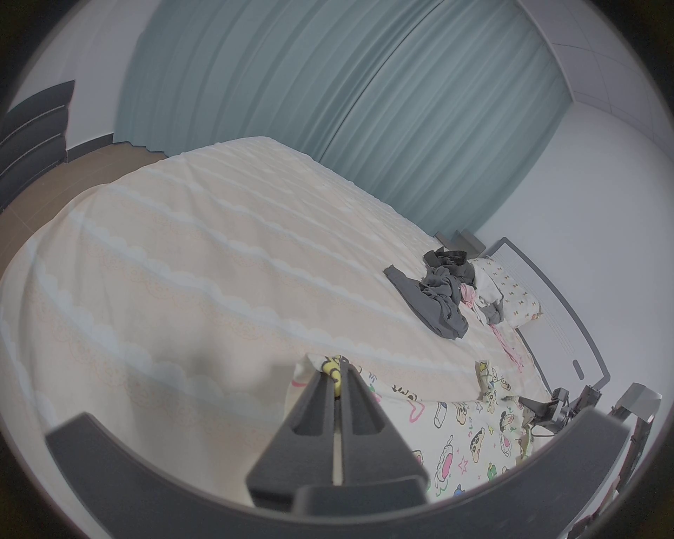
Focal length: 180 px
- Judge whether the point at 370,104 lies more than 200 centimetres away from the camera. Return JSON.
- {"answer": false}
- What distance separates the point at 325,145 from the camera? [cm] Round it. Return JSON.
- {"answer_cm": 103}
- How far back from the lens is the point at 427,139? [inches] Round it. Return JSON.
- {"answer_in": 41}
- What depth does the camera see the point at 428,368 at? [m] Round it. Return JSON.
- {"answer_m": 0.22}
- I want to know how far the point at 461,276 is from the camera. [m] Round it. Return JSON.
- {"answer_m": 0.55}
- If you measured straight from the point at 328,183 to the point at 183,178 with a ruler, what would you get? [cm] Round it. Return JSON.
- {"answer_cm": 47}
